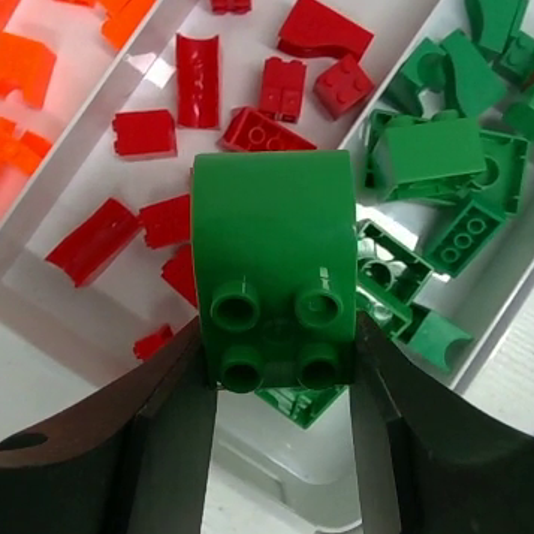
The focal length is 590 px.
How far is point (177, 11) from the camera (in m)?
0.218
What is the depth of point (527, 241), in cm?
22.1
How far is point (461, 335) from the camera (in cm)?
21.0
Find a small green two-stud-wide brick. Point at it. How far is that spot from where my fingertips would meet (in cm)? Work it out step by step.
Where the fingertips would meet: pixel (284, 326), depth ~ 14.9 cm
Small green two-stud-wide brick: pixel (274, 214), depth ~ 11.0 cm
Ahead = object depth - fingertip depth = 11.0 - 14.9 = -3.9 cm
Right of the fingertips ~ 0.0 cm
Down from the fingertips ~ -2.6 cm
Straight-line distance = sqrt(ahead**2 + right**2 + down**2) = sqrt((-3.9)**2 + 0.0**2 + (-2.6)**2) = 4.7 cm
